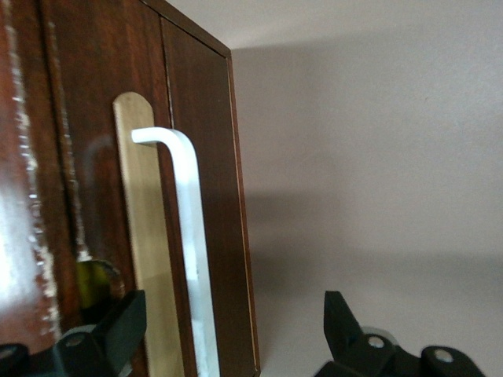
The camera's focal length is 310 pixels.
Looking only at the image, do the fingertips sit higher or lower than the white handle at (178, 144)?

lower

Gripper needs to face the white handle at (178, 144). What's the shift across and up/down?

28mm left; 87mm up

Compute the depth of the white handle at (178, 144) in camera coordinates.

156mm

